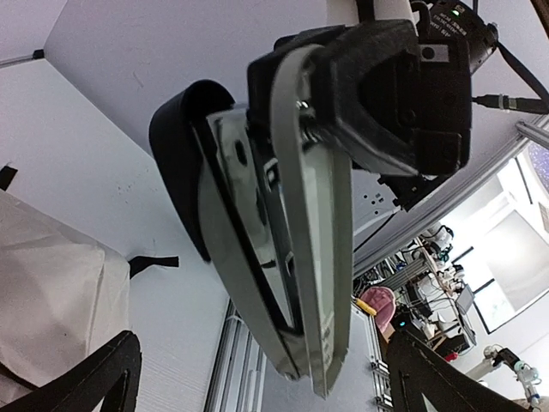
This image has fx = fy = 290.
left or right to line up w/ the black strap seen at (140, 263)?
Left, that's it.
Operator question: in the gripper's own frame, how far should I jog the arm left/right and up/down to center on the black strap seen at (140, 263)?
You'd move 0.209 m left and 0.196 m down.
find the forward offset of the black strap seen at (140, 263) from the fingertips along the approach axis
0.290 m along the approach axis.
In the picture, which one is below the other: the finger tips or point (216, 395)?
Point (216, 395) appears below the finger tips in the picture.
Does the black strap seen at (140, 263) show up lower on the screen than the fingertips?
No.
